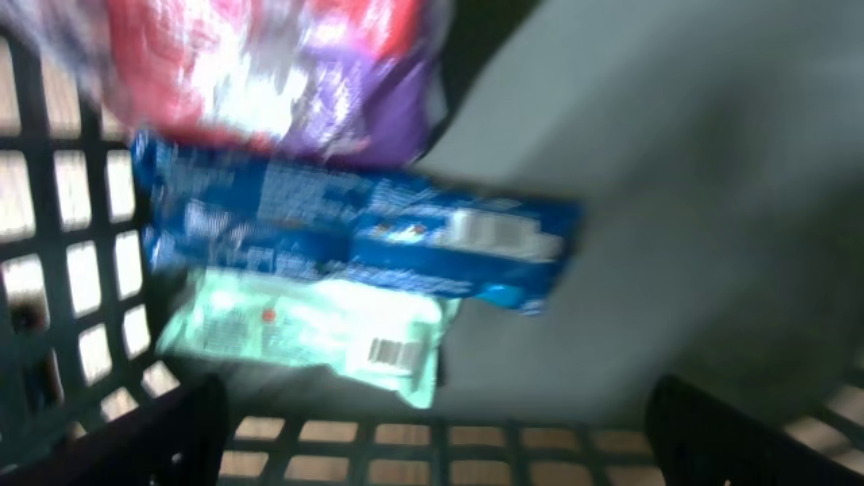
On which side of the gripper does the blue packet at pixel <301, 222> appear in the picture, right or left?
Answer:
Left.
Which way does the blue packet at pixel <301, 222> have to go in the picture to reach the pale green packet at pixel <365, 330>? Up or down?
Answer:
Down.
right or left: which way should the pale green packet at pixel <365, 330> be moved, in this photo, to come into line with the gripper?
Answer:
Right.
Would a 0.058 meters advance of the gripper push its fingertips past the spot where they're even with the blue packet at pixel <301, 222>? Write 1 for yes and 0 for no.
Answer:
0
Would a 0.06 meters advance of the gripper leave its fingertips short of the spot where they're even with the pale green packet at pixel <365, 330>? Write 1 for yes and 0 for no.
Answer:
1
